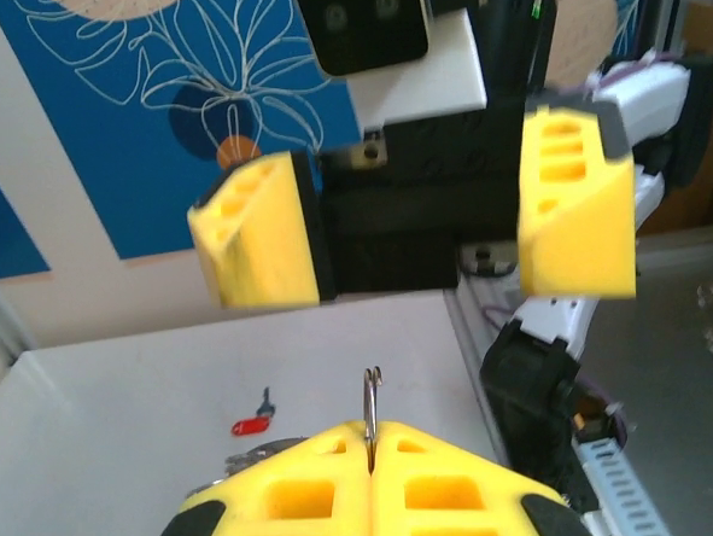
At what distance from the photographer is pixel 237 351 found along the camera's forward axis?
2.347 ft

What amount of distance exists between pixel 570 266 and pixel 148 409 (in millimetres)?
667

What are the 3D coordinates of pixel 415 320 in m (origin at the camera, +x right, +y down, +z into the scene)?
(0.089, 0.079, 0.716)

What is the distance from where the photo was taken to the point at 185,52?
58.5cm

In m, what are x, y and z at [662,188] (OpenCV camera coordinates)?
(0.295, -0.076, 0.447)

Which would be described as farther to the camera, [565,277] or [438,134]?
[438,134]

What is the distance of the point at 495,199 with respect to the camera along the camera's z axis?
6.60 inches

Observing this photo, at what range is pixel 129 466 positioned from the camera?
578 mm

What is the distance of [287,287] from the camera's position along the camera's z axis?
0.527ft

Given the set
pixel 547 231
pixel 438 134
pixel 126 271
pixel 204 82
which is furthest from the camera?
pixel 126 271

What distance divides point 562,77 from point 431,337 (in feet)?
1.298

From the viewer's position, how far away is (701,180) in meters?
0.943

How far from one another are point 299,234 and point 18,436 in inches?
27.16

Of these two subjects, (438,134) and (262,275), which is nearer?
(262,275)

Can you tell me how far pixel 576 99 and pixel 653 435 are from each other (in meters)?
0.505

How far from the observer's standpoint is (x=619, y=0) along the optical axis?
1.890 ft

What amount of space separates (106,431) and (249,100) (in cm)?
47.4

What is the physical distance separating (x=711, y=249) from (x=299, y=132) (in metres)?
0.671

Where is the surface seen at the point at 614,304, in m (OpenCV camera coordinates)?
(0.374, 0.053, 0.676)

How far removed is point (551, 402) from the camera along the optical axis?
0.430 m

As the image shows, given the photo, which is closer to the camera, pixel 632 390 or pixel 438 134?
pixel 438 134

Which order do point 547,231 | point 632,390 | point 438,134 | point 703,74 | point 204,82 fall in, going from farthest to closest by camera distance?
1. point 204,82
2. point 632,390
3. point 703,74
4. point 438,134
5. point 547,231

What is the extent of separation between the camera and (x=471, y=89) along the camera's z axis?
158mm
